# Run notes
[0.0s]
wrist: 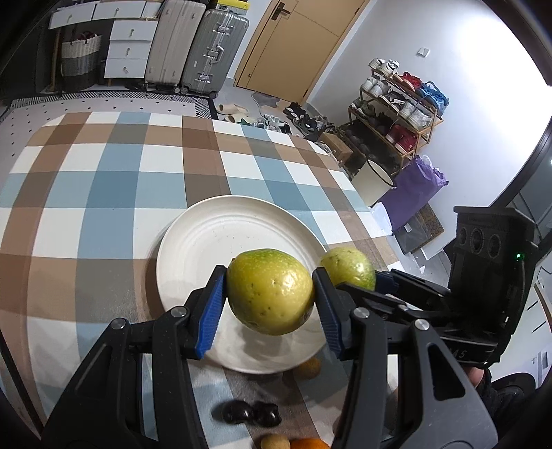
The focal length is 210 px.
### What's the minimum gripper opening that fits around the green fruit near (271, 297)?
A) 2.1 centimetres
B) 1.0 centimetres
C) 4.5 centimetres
C

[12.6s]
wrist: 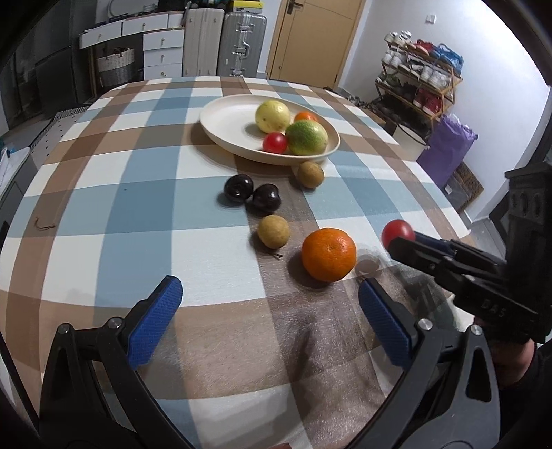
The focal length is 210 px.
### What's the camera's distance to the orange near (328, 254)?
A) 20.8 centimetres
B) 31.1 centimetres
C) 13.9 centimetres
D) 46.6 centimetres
C

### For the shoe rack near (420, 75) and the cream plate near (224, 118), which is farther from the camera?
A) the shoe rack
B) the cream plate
A

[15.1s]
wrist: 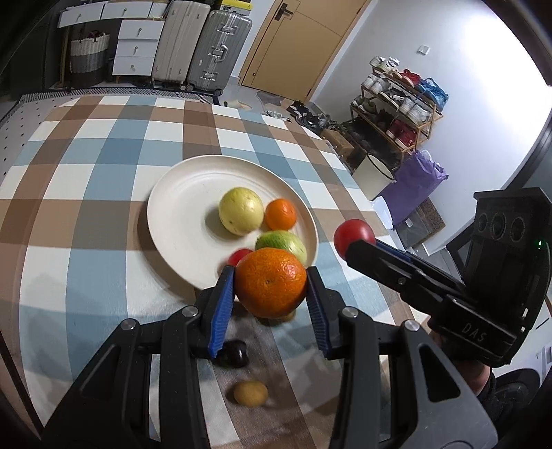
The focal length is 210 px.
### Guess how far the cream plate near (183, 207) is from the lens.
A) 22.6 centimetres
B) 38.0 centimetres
A

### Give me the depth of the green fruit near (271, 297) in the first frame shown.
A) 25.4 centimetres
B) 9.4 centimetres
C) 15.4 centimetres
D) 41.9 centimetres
B

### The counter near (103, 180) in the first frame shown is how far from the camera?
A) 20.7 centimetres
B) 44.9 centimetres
A

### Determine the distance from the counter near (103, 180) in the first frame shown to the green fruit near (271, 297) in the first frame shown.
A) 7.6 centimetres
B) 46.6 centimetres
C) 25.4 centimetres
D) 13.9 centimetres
C

